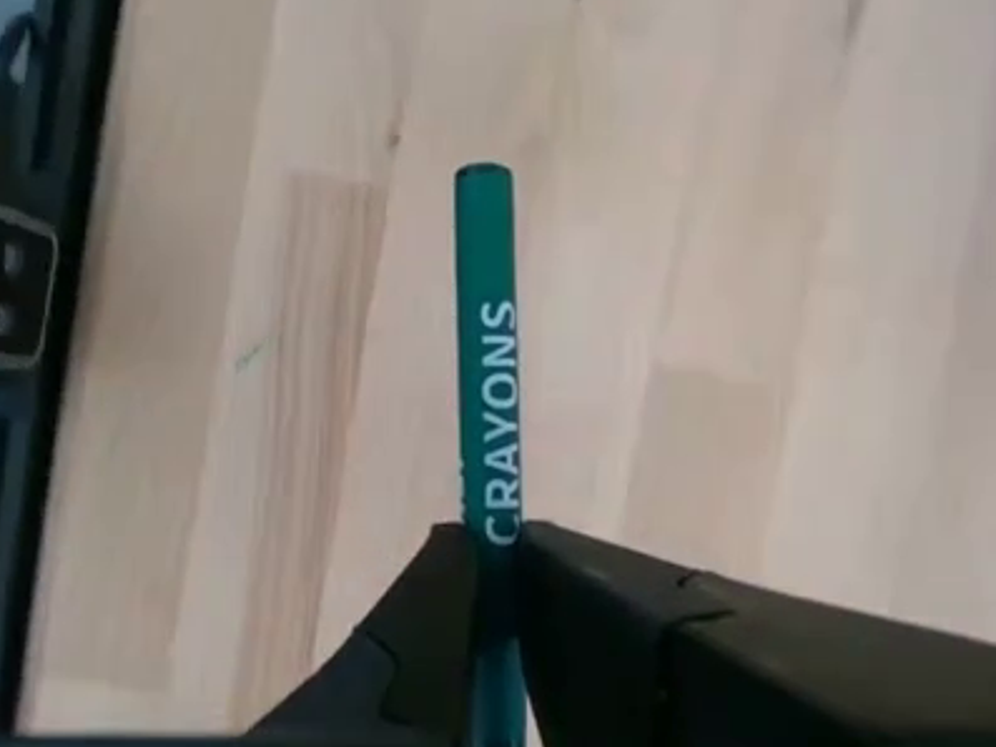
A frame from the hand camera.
Is the fingertip distance to the teal crayon at <487, 414> shorter than 13 millimetres? Return a boolean. -> false
